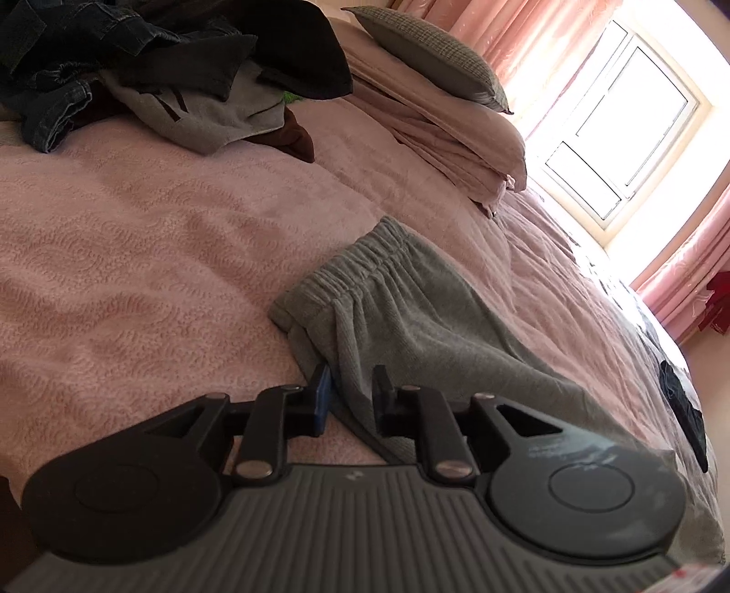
### How far does the surface at 467,111 lie from the point of view of this shot in centimeters? Answer in JSON.
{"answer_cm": 66.4}

### Which one is more distant from the lens: the surface at 292,365 or the surface at 126,403? Answer in JSON.
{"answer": "surface at 292,365"}

### From this vantage point, how far off is the pink bedspread near 137,237 in centimeters? Answer in JSON.
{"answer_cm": 18.6}

### Which sits further from the lens, the pillows near 438,59 or the surface at 568,363? Answer in JSON.
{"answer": "pillows near 438,59"}

### What's the camera's distance to the gathered elastic waistband near 351,269 in centimeters? Answer in JSON.
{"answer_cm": 22.4}

### What is the direct line distance between the gathered elastic waistband near 351,269 and the pink bedspread near 137,237 in centimeters? Answer in JSON.
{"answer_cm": 14.6}

### Tell me the distance from the camera to the surface at 444,228. [centimeters] Answer in JSON.
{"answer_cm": 47.5}

### At what distance from the camera does the surface at 477,159 appear in centimeters? Answer in JSON.
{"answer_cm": 66.3}

